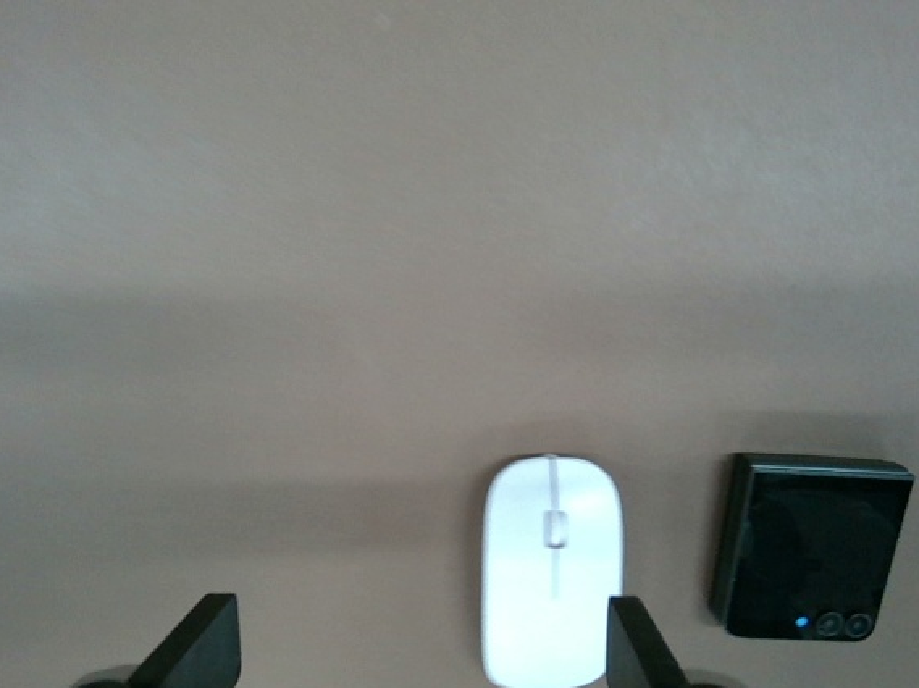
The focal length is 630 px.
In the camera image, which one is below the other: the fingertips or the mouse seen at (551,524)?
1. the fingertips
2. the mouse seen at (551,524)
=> 1.
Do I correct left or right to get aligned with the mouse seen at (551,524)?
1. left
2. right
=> 2.
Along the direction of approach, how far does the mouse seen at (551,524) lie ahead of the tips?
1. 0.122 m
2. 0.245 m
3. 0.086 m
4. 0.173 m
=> 3.
